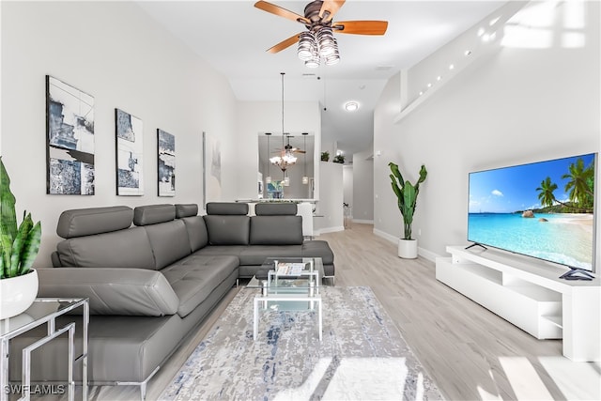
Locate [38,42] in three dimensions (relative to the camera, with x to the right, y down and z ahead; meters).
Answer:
(-1.90, -1.15, 2.16)

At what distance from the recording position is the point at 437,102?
15.7 feet

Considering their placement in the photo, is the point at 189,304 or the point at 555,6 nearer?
the point at 189,304

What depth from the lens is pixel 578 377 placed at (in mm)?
1790

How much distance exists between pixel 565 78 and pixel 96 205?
14.1 feet

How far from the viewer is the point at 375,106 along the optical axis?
820 cm

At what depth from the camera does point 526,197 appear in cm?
273

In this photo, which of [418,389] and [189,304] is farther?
[189,304]

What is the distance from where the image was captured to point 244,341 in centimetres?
223

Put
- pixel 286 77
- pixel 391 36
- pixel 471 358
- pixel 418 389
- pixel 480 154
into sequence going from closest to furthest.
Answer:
pixel 418 389
pixel 471 358
pixel 480 154
pixel 391 36
pixel 286 77

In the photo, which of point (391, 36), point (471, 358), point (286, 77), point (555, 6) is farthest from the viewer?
point (286, 77)

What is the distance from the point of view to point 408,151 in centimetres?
591

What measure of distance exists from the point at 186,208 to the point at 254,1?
2.69 m

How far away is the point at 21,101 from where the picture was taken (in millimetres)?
2012

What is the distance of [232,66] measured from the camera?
576 centimetres

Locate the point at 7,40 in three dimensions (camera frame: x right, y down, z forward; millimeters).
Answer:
(-1908, -1038, 1935)

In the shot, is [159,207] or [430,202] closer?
[159,207]

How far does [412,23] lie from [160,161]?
12.7 feet

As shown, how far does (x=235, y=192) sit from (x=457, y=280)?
18.1 ft

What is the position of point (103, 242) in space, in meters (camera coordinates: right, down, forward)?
(-1.48, 0.32, 2.24)

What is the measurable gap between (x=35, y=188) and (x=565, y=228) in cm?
398

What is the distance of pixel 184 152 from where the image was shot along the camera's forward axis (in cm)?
463

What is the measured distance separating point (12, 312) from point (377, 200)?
25.0 ft
